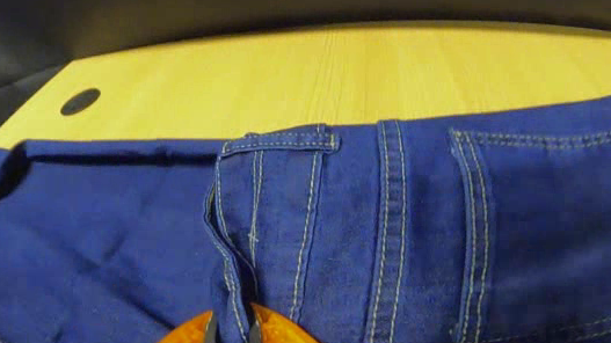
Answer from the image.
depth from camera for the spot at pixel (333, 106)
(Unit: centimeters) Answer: 31.7
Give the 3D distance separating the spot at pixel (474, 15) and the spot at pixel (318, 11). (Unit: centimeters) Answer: 18.3
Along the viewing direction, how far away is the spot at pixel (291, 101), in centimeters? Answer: 32.8
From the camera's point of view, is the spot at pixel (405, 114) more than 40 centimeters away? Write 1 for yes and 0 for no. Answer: 0
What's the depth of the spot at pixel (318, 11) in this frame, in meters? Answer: 0.379
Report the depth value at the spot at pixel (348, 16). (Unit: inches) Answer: 15.1
